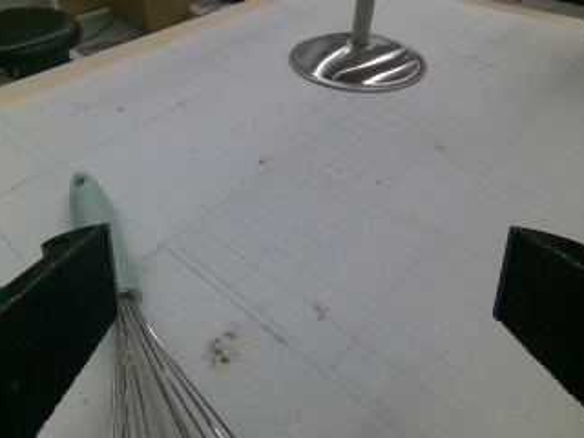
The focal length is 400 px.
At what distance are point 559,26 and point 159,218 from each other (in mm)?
586

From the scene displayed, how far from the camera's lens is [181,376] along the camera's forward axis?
187 millimetres

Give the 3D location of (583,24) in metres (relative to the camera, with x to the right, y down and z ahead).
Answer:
(0.402, -0.270, 0.573)

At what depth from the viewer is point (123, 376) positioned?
18.4cm

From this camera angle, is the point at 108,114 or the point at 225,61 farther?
the point at 225,61

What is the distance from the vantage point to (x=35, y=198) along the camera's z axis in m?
0.271

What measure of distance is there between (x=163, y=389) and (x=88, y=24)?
8.603ft

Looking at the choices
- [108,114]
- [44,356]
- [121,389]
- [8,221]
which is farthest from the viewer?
[108,114]

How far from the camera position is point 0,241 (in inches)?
9.47

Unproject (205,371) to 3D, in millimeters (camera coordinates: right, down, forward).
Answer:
(-42, 74, 190)

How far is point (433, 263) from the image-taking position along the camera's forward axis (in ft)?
0.804

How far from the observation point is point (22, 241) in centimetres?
24.1

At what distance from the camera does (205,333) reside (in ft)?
0.670

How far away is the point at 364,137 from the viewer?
33.9 centimetres

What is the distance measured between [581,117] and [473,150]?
0.129 m

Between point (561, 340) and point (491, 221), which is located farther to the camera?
point (491, 221)

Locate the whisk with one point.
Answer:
[95,218]

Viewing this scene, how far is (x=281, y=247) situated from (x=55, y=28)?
45.85 inches
